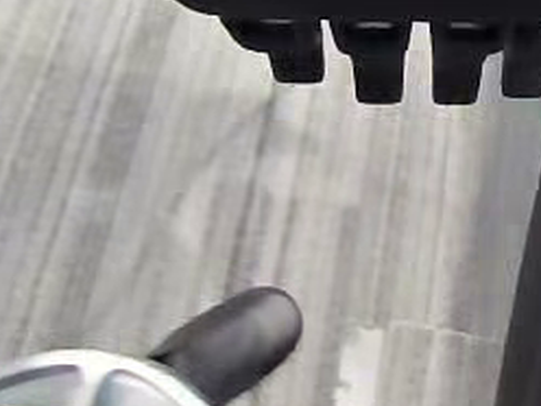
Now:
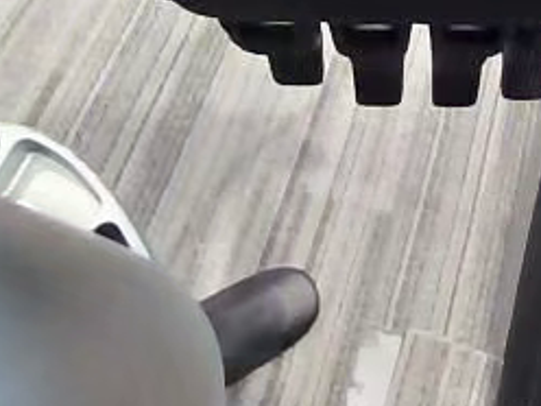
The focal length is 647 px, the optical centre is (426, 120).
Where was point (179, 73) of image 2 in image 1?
[118, 84]
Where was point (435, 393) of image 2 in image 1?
[423, 382]
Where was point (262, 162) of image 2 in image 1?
[219, 169]
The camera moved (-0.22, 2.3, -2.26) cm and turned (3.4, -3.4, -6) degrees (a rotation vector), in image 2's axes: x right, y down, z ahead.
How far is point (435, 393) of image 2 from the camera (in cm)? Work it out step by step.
In image 1: (423, 382)
Lens distortion: small
Corrected for the turn = (423, 382) rotated by (-3.4, 3.4, 6) degrees = (432, 428)
Parallax in y = 428 - 393 = 35 px
Pixels from centre = 428 - 120 = 308 px
Depth = (focal length · move down - pixels from centre · move ahead) / parallax = (647 · 2.3 - 308 · (-2.26)) / 35 = (1488.1 - (-696.08)) / 35 = 2184.18 / 35 = 62.4 cm
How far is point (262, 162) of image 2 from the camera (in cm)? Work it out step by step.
In image 1: (219, 169)
Lens distortion: small
Corrected for the turn = (219, 169) rotated by (-3.4, 3.4, 6) degrees = (254, 187)
Parallax in y = 187 - 162 = 25 px
Pixels from centre = 187 - 120 = 67 px
Depth = (focal length · move down - pixels from centre · move ahead) / parallax = (647 · 2.3 - 67 · (-2.26)) / 25 = (1488.1 - (-151.42)) / 25 = 1639.52 / 25 = 65.6 cm
